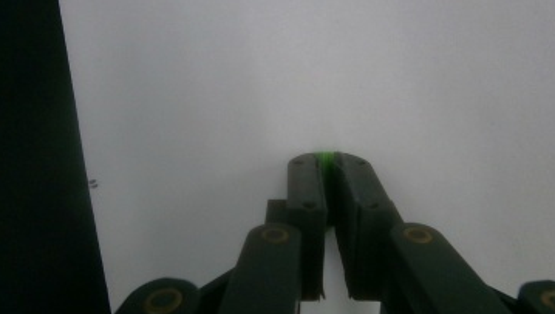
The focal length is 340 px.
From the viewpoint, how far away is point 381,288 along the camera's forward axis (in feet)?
0.241

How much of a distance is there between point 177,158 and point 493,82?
0.110m

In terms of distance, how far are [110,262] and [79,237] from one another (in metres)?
0.014

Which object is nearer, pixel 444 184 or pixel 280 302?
pixel 280 302

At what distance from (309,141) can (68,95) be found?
86mm

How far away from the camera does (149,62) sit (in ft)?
0.390

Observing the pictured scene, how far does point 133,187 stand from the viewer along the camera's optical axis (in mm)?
120

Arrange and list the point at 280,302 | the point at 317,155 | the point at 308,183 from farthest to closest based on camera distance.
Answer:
the point at 317,155 → the point at 308,183 → the point at 280,302

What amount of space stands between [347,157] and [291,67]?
0.117 feet

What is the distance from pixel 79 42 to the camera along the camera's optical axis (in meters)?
0.122

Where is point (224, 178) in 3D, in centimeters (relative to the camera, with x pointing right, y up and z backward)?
(-1.8, -0.7, -11.6)

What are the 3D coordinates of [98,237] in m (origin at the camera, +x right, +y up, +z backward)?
(-0.063, -0.028, -0.121)

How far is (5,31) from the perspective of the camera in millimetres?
115

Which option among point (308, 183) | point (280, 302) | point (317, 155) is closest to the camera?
point (280, 302)

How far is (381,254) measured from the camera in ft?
0.235

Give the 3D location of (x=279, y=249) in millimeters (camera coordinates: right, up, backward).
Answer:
(0, -18, -64)

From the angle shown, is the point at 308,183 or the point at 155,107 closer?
the point at 308,183

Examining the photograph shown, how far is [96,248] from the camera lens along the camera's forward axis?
0.121 meters

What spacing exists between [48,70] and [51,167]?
34 mm

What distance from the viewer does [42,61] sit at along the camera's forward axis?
0.390 feet

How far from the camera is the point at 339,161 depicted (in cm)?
10.0
